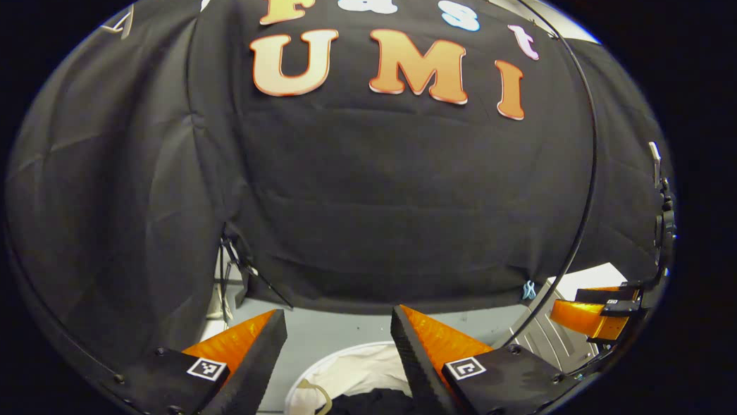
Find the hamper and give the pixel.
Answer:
[339, 380]

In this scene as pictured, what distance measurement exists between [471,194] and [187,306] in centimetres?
120.0

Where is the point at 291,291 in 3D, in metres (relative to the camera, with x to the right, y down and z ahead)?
(-0.377, 0.479, 1.008)

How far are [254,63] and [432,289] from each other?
130.9cm

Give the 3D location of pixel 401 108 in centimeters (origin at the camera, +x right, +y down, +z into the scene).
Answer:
(12.2, -37.7, 68.8)

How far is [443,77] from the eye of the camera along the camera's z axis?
2.019 ft

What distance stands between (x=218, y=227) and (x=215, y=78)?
0.677 m

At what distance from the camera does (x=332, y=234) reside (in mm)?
908

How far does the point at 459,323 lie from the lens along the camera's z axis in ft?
3.172

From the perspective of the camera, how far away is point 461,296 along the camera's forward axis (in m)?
0.991

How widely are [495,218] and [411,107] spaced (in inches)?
22.26

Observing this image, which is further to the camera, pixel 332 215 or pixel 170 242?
pixel 332 215

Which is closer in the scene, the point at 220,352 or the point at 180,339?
the point at 220,352

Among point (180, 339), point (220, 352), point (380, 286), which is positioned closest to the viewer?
point (220, 352)

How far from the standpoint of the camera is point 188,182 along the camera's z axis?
0.624m

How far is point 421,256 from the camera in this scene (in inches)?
35.67

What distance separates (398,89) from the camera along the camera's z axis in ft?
2.159

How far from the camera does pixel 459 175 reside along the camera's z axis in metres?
0.752

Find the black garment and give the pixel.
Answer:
(373, 413)
